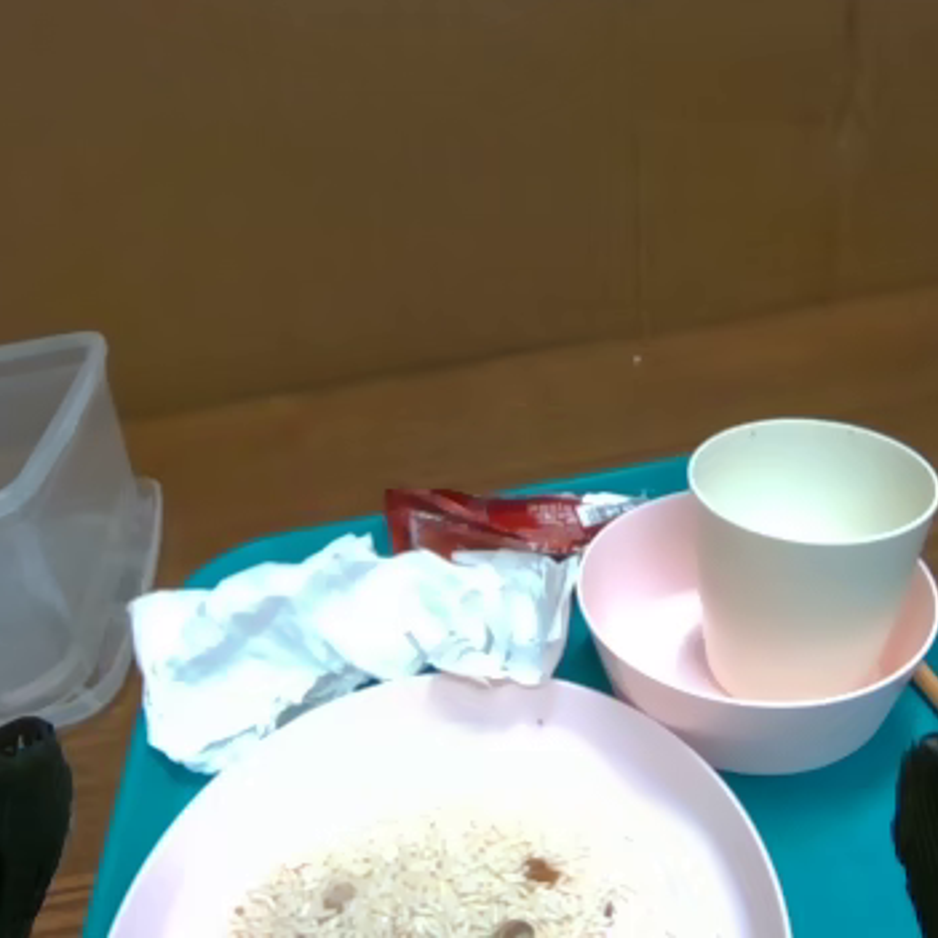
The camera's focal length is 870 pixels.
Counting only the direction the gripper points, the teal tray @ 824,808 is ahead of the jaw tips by 0.128 m.
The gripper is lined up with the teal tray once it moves 0.108 m right and 0.148 m down.
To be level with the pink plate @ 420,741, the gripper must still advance 0.154 m.
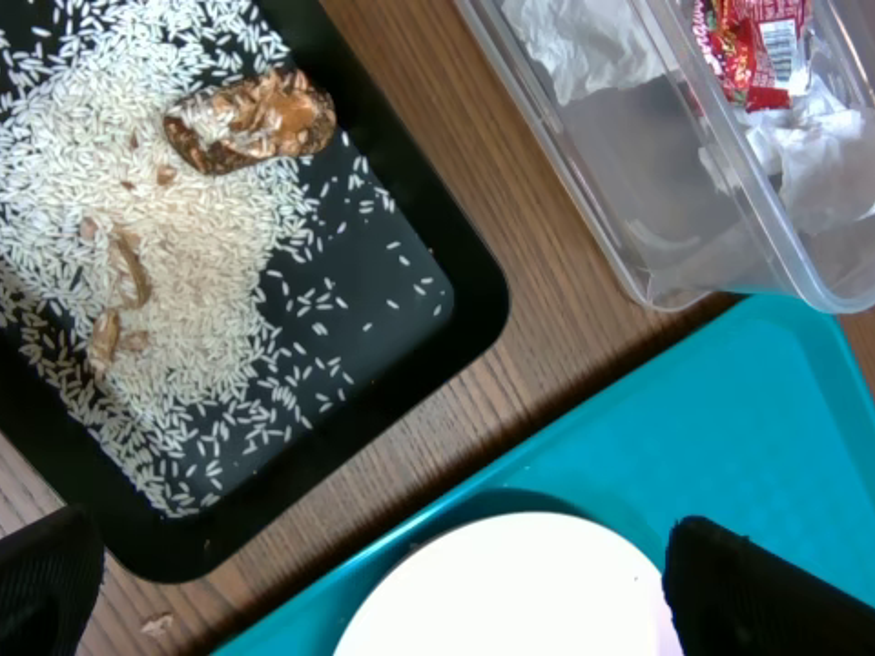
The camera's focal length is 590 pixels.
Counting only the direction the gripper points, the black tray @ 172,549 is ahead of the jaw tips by 0.106 m.
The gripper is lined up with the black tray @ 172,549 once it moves 0.088 m left and 0.115 m down.
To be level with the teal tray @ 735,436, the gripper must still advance 0.190 m.
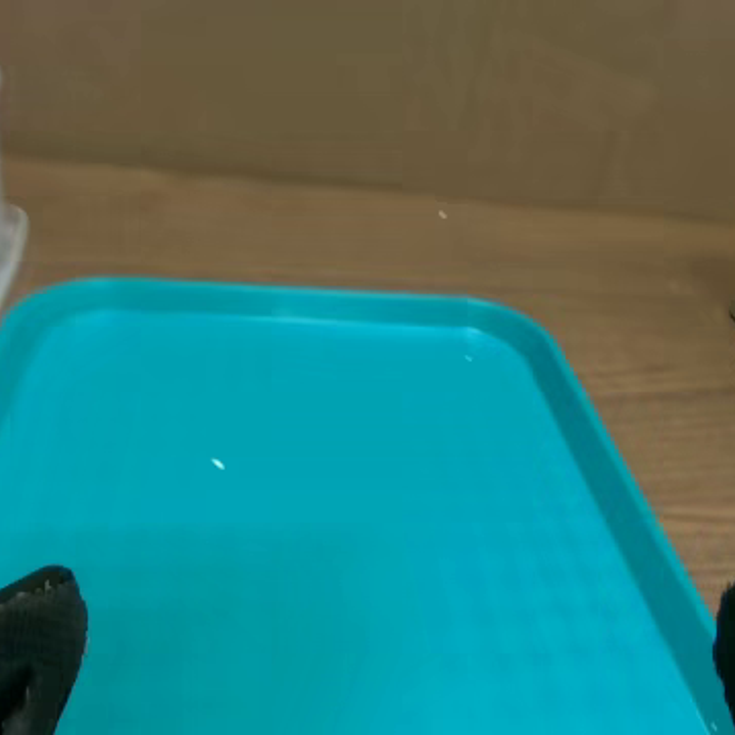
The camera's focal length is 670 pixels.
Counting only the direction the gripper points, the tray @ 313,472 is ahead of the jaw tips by 0.181 m.
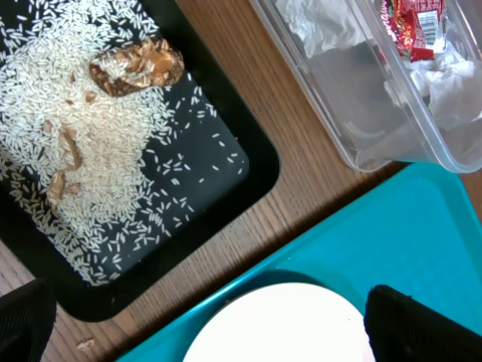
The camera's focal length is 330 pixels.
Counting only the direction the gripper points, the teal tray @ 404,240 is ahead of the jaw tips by 0.190 m.
